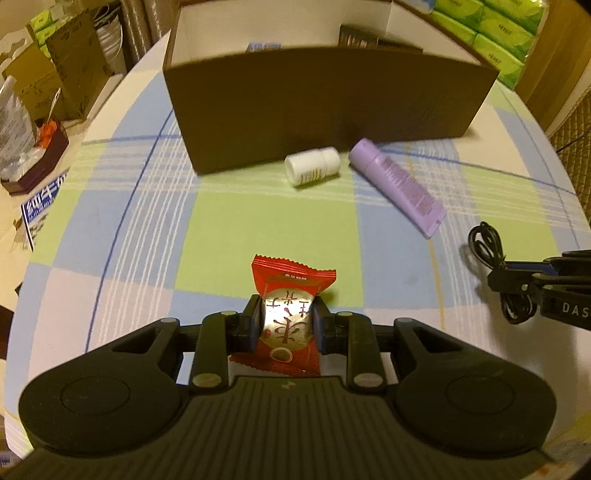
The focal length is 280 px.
Q: Camera-frame coordinates of the purple tube (x right, y down, z forward), in centimetres?
A: 9.8, -4.3, 23.3
Q: Roughly where is the white pill bottle relative to the camera, in centimetres? Use x right, y down, z forward for the axes and give x, y, z.
A: 2.1, -5.6, 23.4
Q: In centimetres, what is the displacement from the camera's optical center to the red snack packet? Use the axes x right, y down, z forward.
A: 0.1, 3.3, 13.8
